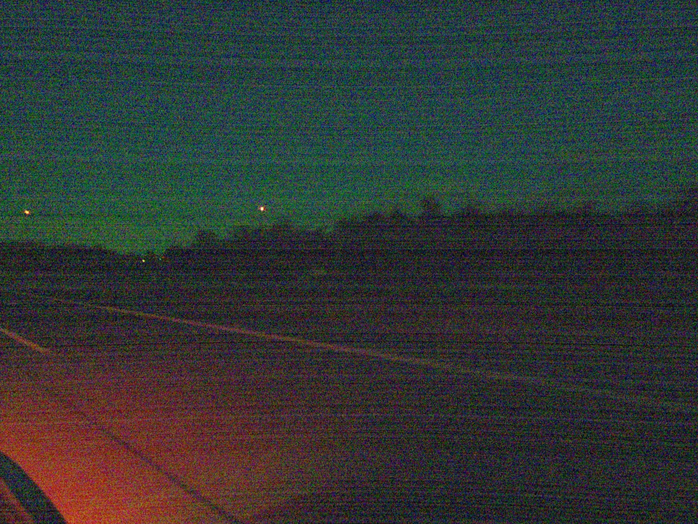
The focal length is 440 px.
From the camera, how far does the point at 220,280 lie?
2295 inches

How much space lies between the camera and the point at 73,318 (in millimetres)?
13457

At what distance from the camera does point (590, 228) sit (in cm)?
6138

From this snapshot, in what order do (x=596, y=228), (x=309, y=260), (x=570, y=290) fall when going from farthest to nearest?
(x=596, y=228) > (x=309, y=260) > (x=570, y=290)

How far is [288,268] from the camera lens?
155ft

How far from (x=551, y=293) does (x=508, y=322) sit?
17.9 metres

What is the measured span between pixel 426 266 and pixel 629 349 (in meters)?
30.5

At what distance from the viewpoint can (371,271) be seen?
1637 inches

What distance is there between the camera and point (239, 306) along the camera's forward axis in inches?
560

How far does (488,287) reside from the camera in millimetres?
30633

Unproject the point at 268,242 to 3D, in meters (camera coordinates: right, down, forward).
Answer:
(-9.36, -2.21, 51.47)

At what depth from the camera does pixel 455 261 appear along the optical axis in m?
37.8

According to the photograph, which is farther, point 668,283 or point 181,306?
point 668,283

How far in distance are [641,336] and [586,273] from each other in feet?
73.4

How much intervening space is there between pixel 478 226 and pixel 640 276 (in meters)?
13.4

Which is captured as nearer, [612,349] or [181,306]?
[612,349]

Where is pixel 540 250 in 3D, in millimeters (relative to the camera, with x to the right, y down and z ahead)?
(15280, -853, 34212)

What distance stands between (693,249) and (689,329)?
21998 mm

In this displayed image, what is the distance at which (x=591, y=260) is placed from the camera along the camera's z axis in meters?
26.6

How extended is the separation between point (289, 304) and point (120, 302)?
38.0 ft

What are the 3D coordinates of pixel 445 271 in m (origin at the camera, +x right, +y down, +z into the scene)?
(7.69, 0.74, 34.39)

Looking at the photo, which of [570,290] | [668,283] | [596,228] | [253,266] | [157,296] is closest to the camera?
[157,296]

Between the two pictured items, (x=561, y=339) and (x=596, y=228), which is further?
(x=596, y=228)
